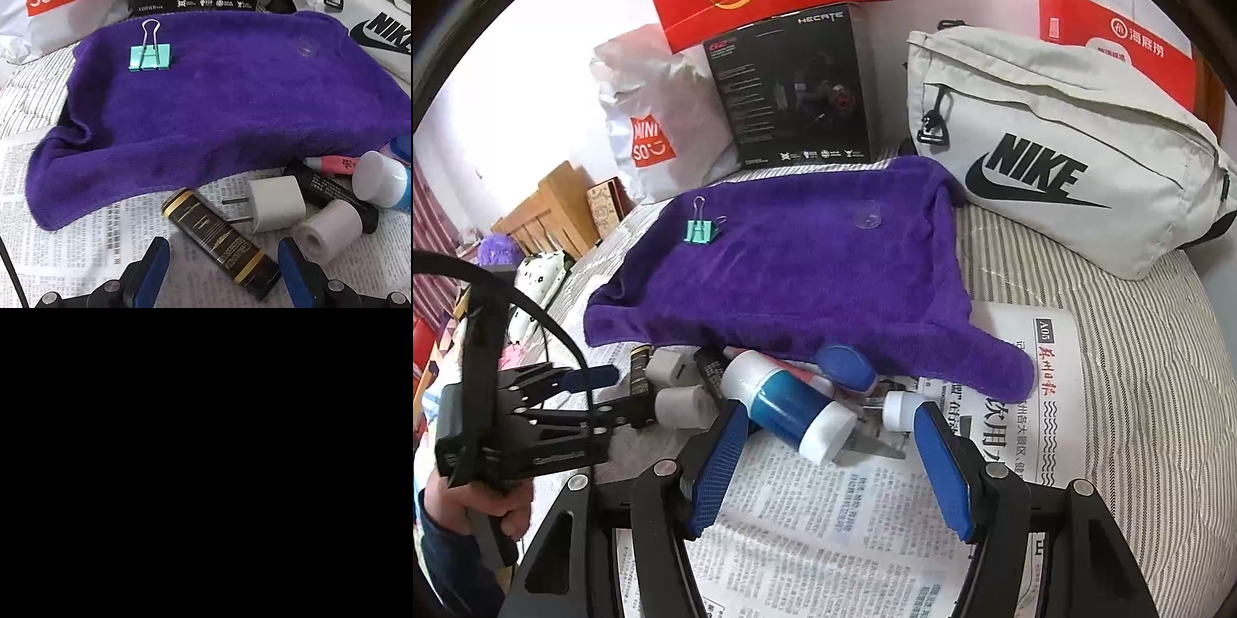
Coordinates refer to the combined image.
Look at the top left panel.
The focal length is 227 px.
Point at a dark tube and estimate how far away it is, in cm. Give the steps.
Pixel: (222, 243)
Opposite edges: (209, 256), (233, 228)
Span in the image = sqrt((233 - 209)**2 + (256 - 228)**2) = 37 px
Actual span ~ 2.1 cm
Distance = focal length * actual span / span in the image = 227 * 2.1 / 37 = 12.9 cm
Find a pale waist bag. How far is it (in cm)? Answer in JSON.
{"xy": [386, 31], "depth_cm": 21.9}
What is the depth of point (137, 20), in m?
0.201
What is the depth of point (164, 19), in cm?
20.8
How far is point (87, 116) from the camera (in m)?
0.148
